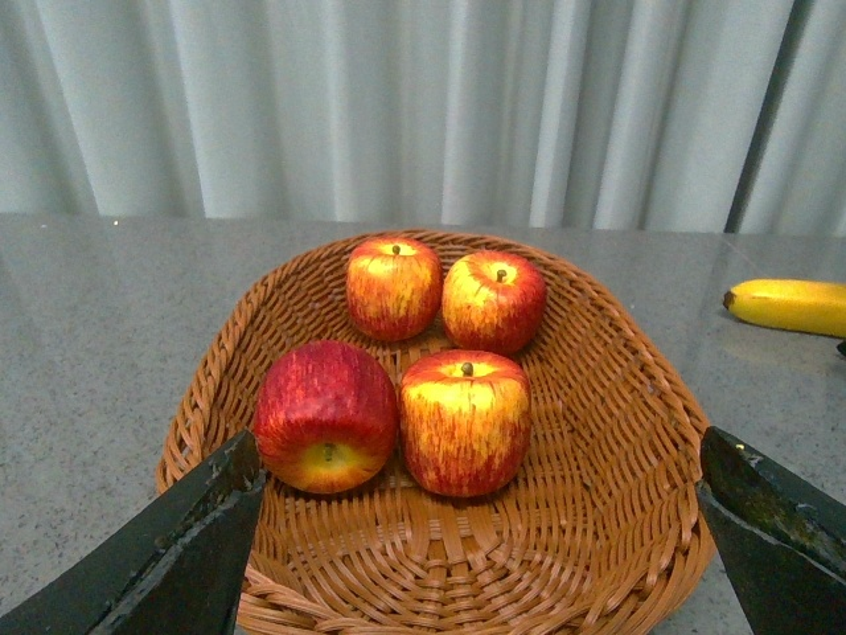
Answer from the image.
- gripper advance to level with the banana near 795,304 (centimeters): 30.1
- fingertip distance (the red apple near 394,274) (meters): 0.262
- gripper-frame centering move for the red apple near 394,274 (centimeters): 2.7 to the left / 7.9 down
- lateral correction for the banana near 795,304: right
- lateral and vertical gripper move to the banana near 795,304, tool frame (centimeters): 29.7 to the right / 13.0 down
